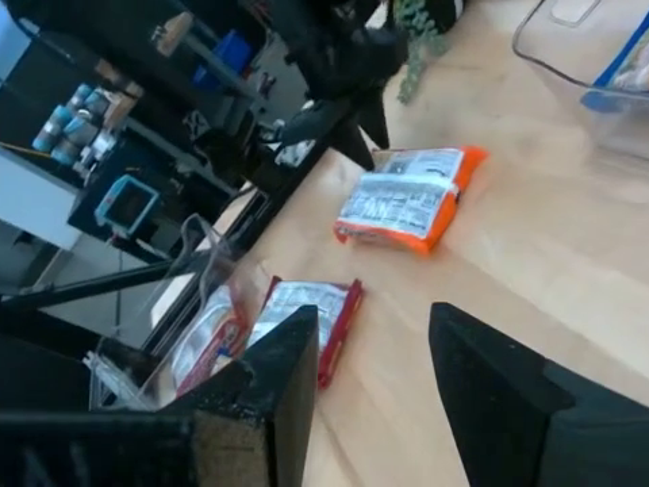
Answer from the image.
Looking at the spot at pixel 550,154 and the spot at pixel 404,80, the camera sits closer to the spot at pixel 550,154.
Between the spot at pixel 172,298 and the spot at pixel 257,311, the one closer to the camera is the spot at pixel 257,311.
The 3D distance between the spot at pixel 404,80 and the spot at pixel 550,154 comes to 26.2 centimeters.
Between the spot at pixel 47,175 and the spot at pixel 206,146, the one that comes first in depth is the spot at pixel 206,146.
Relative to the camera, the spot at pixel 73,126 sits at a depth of 234.2 centimeters.
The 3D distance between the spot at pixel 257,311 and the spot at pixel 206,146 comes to 22.9 centimeters.
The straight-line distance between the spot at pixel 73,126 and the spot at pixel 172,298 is 206.2 centimeters.
